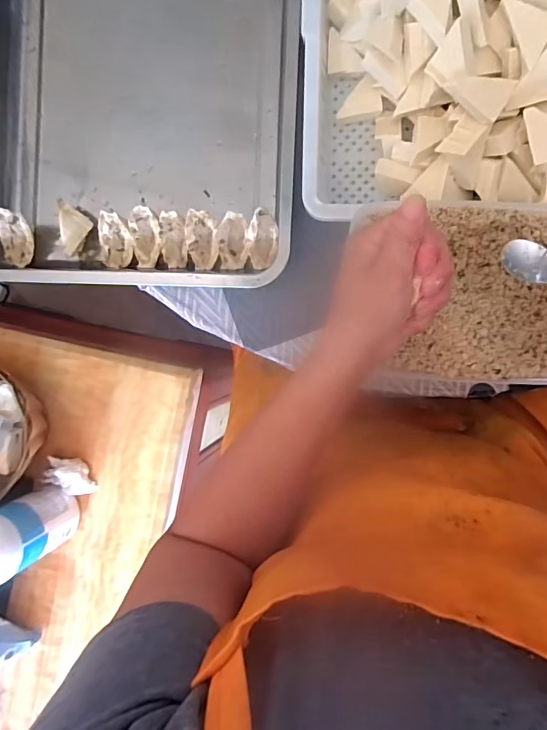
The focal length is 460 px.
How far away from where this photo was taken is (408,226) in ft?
0.904

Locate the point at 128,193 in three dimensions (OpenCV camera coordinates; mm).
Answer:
(-156, -190, 501)

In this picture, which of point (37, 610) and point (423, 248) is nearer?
point (423, 248)

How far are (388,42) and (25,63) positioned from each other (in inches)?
16.02

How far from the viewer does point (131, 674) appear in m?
0.241

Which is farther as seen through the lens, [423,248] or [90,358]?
[90,358]

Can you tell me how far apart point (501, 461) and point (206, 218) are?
1.181 ft

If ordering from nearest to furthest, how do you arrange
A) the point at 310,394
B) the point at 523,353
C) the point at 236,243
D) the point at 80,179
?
the point at 310,394, the point at 523,353, the point at 236,243, the point at 80,179

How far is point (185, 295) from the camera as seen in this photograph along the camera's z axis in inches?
19.65

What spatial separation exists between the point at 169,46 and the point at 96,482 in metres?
0.562

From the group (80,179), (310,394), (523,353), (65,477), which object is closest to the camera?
(310,394)

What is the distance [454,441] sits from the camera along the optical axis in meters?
0.425

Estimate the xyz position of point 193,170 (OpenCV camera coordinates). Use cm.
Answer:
(-8.4, -21.2, 48.4)

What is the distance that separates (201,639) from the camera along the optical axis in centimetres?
26.1

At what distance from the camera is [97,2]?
0.483 metres

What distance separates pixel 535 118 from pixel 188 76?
35.1 cm

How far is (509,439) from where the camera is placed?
441mm

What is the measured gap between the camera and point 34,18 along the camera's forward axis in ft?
1.669

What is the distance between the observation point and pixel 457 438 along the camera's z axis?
1.422 ft

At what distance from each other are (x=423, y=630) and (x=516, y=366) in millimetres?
227

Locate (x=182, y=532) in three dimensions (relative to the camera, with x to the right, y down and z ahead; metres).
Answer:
(-0.065, 0.123, 0.371)

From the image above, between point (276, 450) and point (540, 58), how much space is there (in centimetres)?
38.2

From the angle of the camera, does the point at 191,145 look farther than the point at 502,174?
Yes
